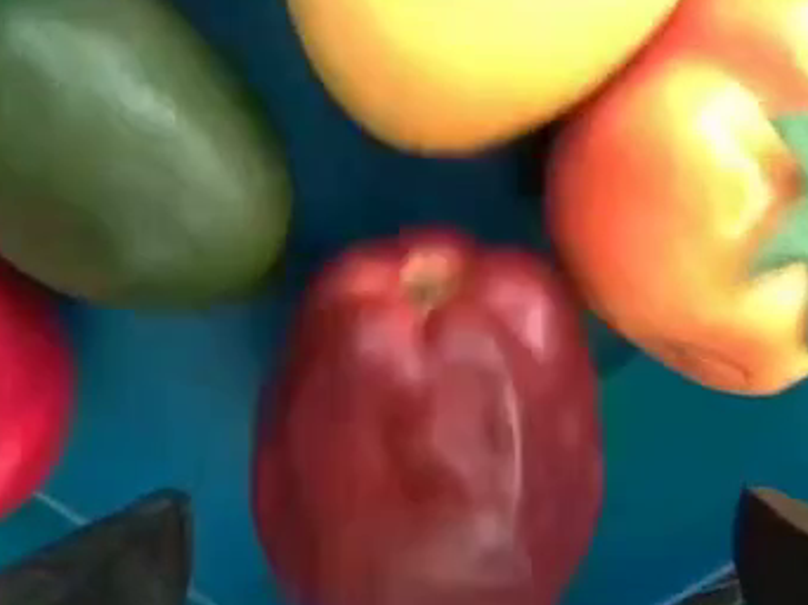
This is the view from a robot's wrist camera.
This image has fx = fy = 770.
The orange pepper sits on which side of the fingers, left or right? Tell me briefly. The orange pepper? right.
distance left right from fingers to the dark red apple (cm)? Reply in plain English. 0.4 centimetres to the left to line up with the dark red apple.
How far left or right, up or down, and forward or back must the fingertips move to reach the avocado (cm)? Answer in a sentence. Go 5.8 centimetres to the left, 5.4 centimetres up and 3.2 centimetres forward.
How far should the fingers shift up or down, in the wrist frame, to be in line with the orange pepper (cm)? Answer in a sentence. I'd say 4.7 centimetres up.
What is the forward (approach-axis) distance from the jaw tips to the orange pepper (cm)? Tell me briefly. About 2.7 centimetres.
